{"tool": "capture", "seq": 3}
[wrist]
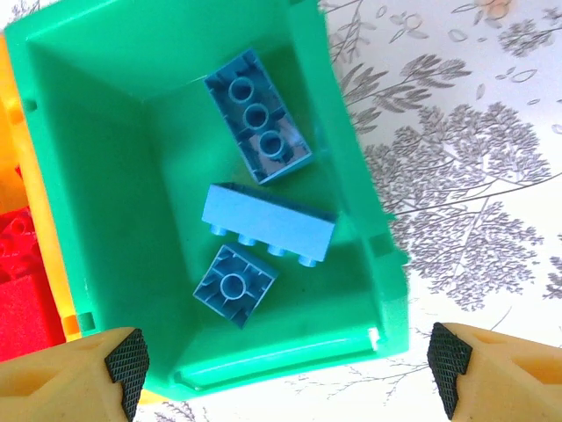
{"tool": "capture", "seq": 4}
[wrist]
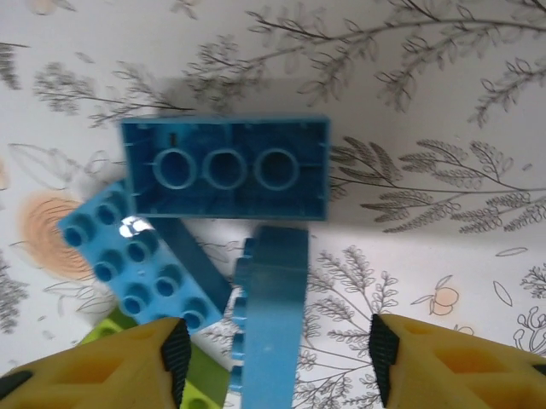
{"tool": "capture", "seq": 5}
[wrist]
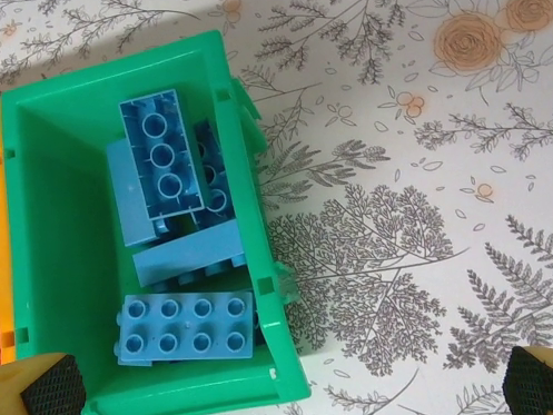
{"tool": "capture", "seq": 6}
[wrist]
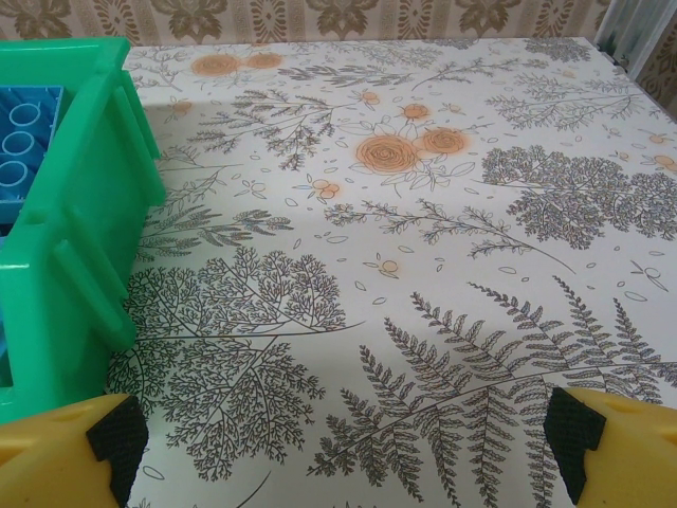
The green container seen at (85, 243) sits 14 centimetres from the camera.
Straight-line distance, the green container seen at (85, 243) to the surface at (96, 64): 9 centimetres.
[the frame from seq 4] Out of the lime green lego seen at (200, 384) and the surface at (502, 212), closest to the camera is the surface at (502, 212).
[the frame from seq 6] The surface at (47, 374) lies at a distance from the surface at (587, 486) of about 14 centimetres.
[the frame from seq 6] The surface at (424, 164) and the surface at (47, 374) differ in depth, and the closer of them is the surface at (47, 374).
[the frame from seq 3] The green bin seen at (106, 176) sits 16 centimetres from the camera.
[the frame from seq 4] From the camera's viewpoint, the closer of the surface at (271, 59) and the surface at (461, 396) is the surface at (461, 396).
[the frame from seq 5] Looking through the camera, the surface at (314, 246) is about 26 centimetres away.
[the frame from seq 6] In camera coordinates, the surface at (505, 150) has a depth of 27 centimetres.
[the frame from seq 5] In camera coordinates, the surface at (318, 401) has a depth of 24 centimetres.
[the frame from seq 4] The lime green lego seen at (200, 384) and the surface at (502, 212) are 14 centimetres apart.
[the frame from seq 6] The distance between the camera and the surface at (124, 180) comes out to 19 centimetres.
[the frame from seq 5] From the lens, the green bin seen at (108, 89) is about 22 centimetres away.
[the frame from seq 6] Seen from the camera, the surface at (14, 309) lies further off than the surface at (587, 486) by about 3 centimetres.
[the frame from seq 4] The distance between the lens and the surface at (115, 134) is 13 centimetres.
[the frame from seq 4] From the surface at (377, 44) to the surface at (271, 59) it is 3 centimetres.
